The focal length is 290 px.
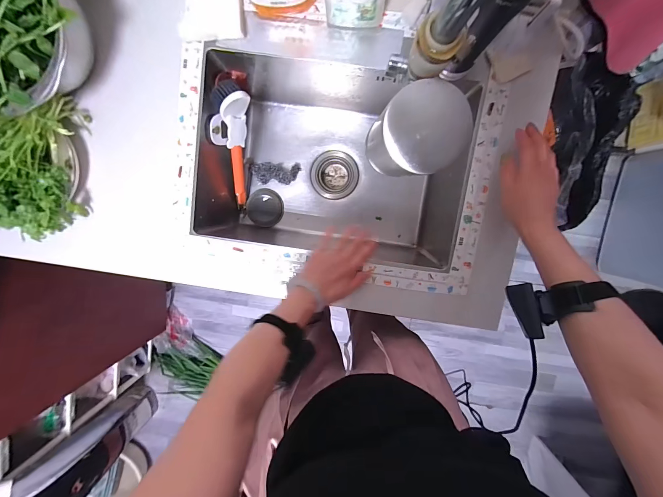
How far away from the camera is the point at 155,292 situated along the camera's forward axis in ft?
3.821

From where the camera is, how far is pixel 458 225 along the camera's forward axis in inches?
19.53

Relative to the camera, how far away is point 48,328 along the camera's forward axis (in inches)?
29.49

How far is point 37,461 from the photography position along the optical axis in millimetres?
778

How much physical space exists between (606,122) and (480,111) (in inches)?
9.67

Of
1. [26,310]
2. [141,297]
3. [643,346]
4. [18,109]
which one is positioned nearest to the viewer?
[643,346]

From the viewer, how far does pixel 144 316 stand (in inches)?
43.25

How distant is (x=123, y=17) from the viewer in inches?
19.05

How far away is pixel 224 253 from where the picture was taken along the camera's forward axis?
52.7 centimetres

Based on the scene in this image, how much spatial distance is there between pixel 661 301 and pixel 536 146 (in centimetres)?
140.4

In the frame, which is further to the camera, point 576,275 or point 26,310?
point 26,310

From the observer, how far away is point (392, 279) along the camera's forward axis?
514 mm

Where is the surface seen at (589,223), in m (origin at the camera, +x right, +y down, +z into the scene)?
(1.043, -0.103, 1.189)

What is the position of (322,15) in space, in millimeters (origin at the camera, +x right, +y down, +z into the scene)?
(-15, -374, 470)

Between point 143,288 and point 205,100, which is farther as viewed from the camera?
point 143,288

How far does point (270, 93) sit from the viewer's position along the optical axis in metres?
0.667

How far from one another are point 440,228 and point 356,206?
21.0 cm

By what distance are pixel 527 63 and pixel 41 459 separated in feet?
4.649

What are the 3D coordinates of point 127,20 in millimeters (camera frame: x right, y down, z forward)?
(-339, -379, 487)

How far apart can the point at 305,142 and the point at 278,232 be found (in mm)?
220

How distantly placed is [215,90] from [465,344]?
1290 mm

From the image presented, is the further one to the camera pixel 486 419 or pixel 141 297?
pixel 486 419

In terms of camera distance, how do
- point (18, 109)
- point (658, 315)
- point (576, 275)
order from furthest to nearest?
point (658, 315) → point (18, 109) → point (576, 275)
